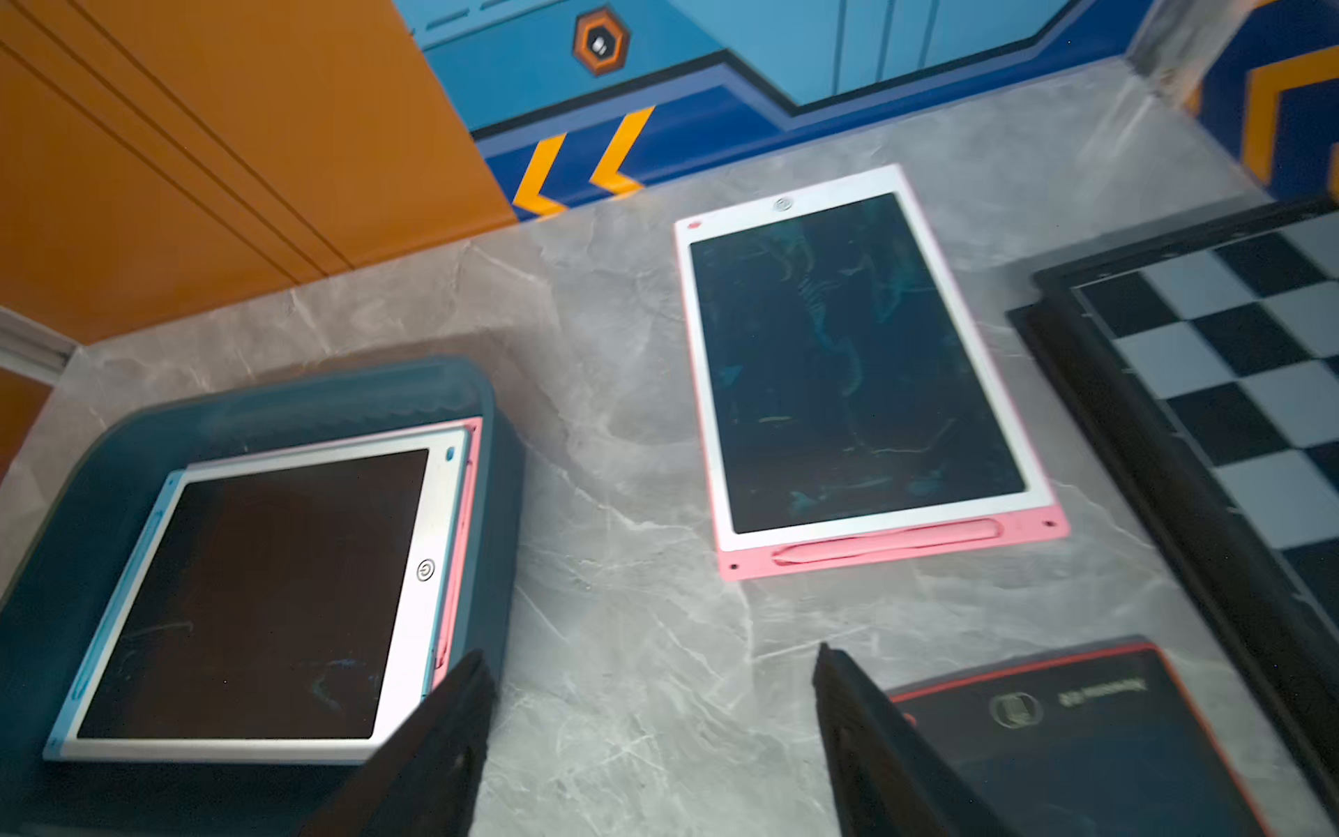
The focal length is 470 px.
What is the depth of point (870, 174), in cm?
38.5
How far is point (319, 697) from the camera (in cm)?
28.5
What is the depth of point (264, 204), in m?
0.46
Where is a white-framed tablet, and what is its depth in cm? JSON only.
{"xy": [262, 649], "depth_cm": 30.8}
